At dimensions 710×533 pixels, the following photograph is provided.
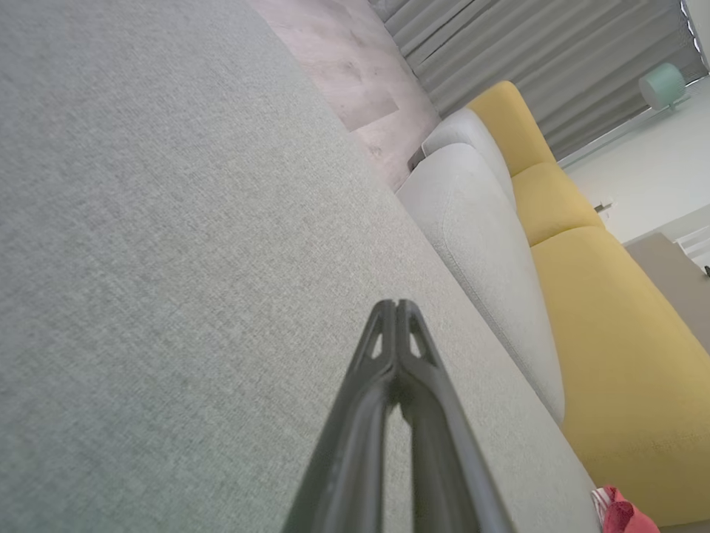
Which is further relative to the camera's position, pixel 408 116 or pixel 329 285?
pixel 408 116

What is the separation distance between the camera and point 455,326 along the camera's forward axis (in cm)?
34.5

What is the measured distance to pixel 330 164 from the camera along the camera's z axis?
31.1 cm

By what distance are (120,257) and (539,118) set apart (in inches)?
146.51

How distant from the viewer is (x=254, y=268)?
0.622 feet

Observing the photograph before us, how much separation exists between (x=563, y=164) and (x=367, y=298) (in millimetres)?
3495

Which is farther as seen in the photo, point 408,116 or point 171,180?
point 408,116

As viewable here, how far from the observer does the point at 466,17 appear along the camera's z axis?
9.775ft

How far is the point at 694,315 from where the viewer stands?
1.11 m

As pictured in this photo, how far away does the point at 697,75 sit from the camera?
264.7cm

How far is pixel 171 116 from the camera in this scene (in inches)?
7.89

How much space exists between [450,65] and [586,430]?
3.26 metres

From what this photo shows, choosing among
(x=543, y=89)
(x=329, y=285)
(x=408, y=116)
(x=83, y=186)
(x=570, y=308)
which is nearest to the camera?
(x=83, y=186)

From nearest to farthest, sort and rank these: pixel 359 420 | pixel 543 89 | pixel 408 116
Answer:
pixel 359 420 < pixel 408 116 < pixel 543 89

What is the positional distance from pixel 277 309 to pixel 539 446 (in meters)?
0.34

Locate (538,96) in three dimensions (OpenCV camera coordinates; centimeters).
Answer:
(161.7, -150.4, 306.8)

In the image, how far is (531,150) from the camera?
2.49m

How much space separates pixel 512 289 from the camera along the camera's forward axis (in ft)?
2.40

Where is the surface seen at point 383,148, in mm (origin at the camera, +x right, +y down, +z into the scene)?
(131, -533, 1651)

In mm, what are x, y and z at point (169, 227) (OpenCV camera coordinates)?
(-81, -17, 167)

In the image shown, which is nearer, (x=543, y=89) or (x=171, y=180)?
(x=171, y=180)

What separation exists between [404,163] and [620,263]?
105.7cm

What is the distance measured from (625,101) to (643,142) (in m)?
0.72
